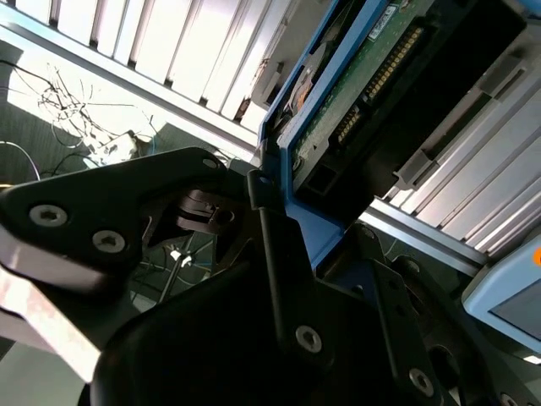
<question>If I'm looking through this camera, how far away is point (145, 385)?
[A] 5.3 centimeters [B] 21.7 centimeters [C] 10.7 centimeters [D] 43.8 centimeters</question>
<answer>A</answer>
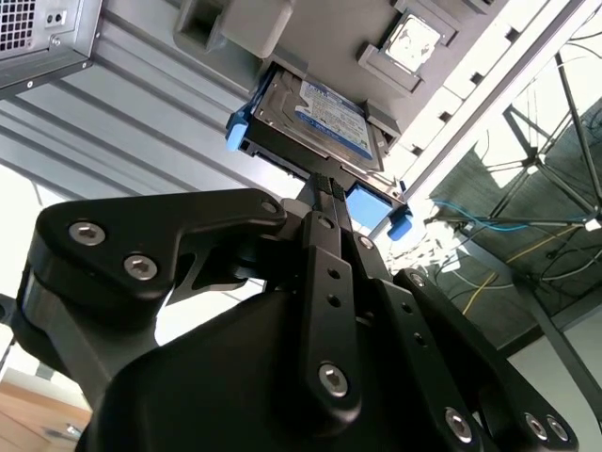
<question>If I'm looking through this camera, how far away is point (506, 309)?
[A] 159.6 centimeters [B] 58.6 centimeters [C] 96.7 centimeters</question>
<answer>A</answer>
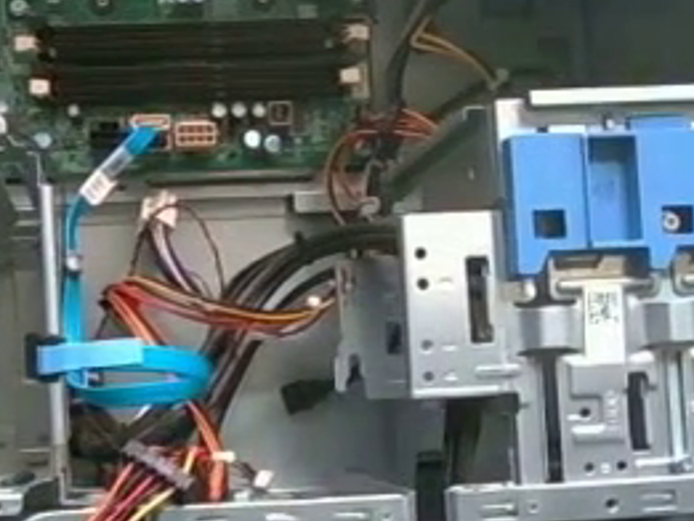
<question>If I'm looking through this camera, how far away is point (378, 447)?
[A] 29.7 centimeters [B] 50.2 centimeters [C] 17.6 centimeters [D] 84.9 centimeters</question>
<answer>B</answer>
